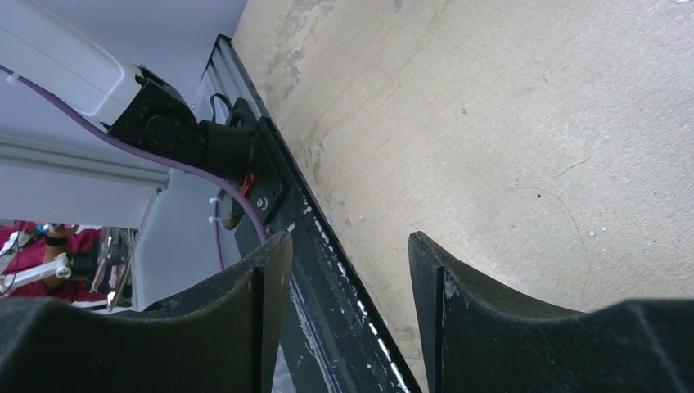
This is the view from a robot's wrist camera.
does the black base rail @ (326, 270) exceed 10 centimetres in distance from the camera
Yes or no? Yes.
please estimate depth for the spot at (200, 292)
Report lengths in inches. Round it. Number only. 3
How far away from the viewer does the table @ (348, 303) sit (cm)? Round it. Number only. 28
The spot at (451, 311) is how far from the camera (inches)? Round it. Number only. 3
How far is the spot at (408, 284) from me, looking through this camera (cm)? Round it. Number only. 24
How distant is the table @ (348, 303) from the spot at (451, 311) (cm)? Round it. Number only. 20
